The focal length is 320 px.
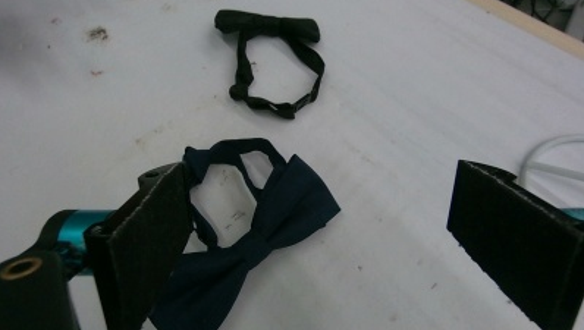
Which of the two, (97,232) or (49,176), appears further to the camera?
(49,176)

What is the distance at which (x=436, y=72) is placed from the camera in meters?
0.291

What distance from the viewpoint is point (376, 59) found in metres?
0.296

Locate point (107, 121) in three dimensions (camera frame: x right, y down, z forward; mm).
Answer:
(-145, -35, 247)

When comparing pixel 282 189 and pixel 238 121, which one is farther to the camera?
pixel 238 121

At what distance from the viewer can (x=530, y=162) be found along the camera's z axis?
23.7cm

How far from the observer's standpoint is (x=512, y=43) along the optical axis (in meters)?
0.316

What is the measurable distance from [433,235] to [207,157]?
15.9cm

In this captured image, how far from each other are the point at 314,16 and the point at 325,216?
0.745 feet

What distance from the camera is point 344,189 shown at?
22.3 centimetres

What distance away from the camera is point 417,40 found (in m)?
0.314

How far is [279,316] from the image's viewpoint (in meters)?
0.179

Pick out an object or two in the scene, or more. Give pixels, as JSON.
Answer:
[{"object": "black bow tie", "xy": [269, 27]}, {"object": "navy bow tie", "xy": [269, 225]}]

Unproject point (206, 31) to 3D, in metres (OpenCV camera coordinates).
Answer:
(-0.084, -0.131, 0.310)

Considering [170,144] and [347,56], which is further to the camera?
[347,56]

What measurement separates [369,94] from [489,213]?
0.203m

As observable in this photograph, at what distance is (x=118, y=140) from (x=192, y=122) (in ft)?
0.186

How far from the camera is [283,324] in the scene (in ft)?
0.581
